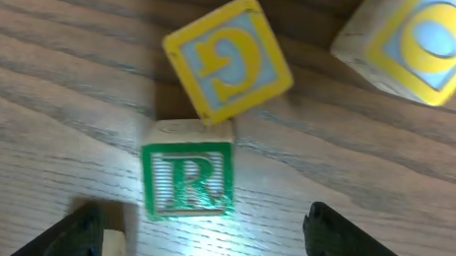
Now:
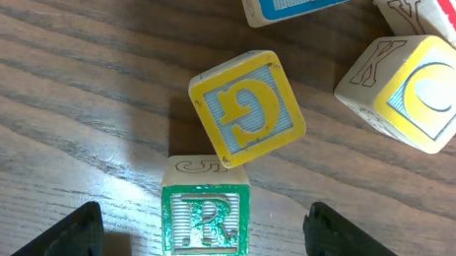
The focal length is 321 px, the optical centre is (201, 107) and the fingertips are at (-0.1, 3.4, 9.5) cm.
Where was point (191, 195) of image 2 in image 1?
[171, 154]
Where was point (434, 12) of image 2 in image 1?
out of view
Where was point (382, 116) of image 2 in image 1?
[377, 66]
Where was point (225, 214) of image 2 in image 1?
[208, 174]
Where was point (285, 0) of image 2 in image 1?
out of view
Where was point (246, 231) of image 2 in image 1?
[232, 193]
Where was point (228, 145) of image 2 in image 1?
[208, 99]
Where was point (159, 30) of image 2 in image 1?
out of view
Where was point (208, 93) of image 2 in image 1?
[184, 44]
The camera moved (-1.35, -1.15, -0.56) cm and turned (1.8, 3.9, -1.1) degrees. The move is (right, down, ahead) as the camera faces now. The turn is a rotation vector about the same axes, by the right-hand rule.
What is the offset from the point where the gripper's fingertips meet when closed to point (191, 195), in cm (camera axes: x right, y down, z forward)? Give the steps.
Match in image 1: (171, 154)
Lens distortion: small
Corrected for the turn = (171, 154) rotated by (-1.8, -3.9, 1.1) degrees = (148, 164)
Shift in x = 148 - 191 = -43 px
Pixels from centre = 148 - 201 = -53 px
Depth = (focal length * move right - pixels from centre * move ahead) / shift = (321 * (-1.35) - (-53) * (-0.56)) / (-43) = (-433.35 - 29.68) / (-43) = -463.03 / (-43) = 10.8 cm
Right of the camera = (x - centre x) * depth / focal length = (191 - 201) * 10.8 / 321 = -0.3 cm
Down from the camera = (y - centre y) * depth / focal length = (195 - 107) * 10.8 / 321 = 3.0 cm
Offset = (right, down, depth) - fingertips = (-0.3, 3.0, 10.8) - (-0.1, 3.4, 9.5) = (-0.2, -0.4, 1.3) cm
Between the fingers? maybe
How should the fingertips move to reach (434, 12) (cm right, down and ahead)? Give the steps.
Match in image 1: out of view, so can't triangulate
Depth: about 10.0 cm
Right of the camera = (x - centre x) * depth / focal length = (434 - 201) * 10.0 / 321 = 7.3 cm
Down from the camera = (y - centre y) * depth / focal length = (12 - 107) * 10.0 / 321 = -3.0 cm
Offset = (right, down, depth) - fingertips = (7.3, -3.0, 10.0) - (-0.1, 3.4, 9.5) = (7.4, -6.4, 0.5) cm
Between the fingers? no
